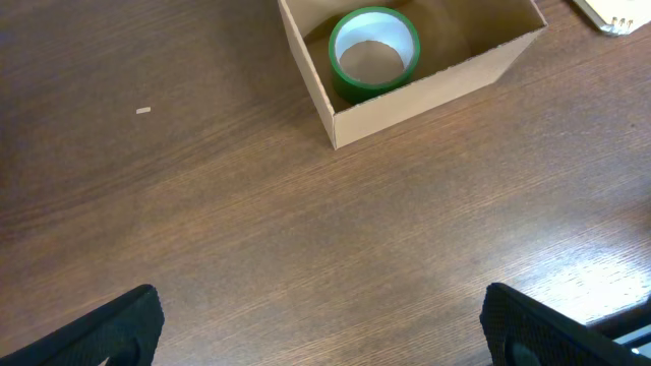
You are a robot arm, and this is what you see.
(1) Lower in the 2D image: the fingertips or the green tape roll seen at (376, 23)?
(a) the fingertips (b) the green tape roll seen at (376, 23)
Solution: (a)
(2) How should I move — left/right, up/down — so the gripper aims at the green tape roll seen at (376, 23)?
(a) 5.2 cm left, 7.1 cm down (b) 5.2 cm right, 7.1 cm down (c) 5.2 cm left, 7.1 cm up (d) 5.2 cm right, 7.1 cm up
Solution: (d)
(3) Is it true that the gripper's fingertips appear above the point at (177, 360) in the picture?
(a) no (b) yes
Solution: (b)
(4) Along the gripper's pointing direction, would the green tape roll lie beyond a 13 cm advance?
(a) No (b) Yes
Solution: (b)
